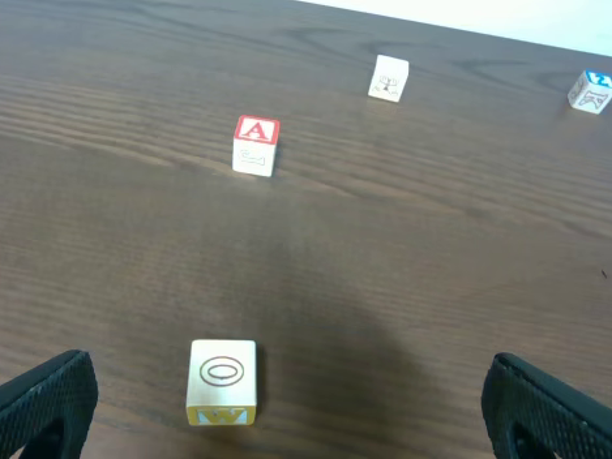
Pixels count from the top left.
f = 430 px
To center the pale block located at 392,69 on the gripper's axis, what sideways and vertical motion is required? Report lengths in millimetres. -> 97 mm right / 30 mm up
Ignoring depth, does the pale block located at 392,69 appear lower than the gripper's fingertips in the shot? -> no
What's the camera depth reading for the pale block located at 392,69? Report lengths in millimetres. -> ~389 mm
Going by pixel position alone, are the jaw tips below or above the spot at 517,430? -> above
